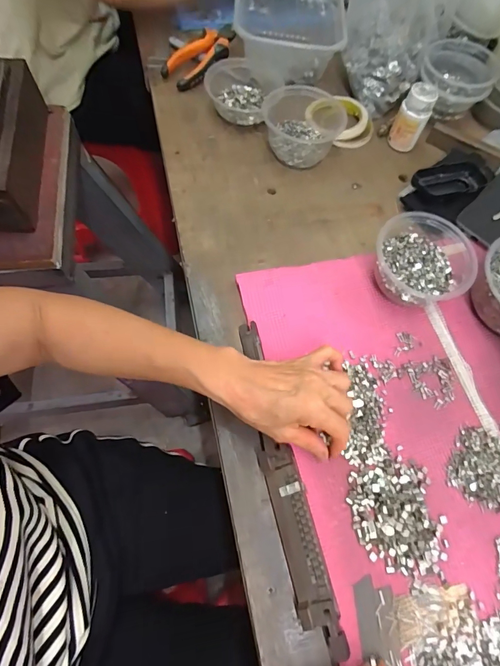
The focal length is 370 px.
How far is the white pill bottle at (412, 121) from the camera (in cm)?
56.4
